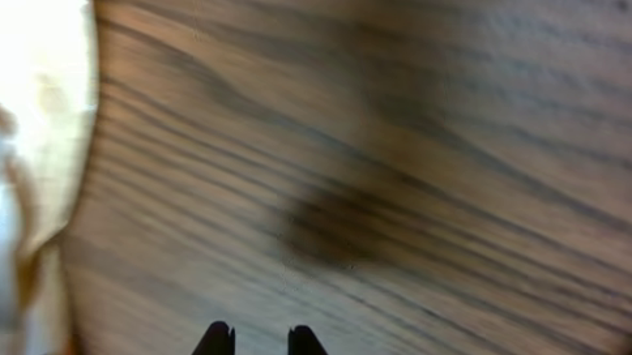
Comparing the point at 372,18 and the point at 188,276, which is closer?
the point at 372,18

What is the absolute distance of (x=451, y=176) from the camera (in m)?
0.104

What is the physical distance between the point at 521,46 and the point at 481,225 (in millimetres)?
41

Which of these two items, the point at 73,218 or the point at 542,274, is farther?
the point at 73,218

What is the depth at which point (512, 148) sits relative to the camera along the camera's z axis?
3.94 inches

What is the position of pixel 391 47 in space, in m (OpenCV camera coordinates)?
(0.017, -0.030, 0.100)

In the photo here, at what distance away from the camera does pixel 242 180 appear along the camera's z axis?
0.113 m

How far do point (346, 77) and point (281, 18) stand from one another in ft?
0.069

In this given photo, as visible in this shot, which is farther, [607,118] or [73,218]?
[73,218]

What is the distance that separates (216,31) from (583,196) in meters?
0.094

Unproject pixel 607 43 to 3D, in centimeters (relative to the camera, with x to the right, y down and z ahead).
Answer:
(5.9, -2.7, 9.2)

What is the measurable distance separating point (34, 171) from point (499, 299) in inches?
4.98

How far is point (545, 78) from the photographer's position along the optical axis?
9.6 centimetres

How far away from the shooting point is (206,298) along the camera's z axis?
0.407 ft

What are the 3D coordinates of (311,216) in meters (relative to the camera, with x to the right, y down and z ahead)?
(-0.001, 0.010, 0.112)

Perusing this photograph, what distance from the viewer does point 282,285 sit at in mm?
118

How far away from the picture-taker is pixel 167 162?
116 millimetres

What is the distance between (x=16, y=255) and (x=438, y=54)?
0.126 metres

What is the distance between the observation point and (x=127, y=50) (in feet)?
0.364

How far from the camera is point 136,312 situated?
5.13 inches
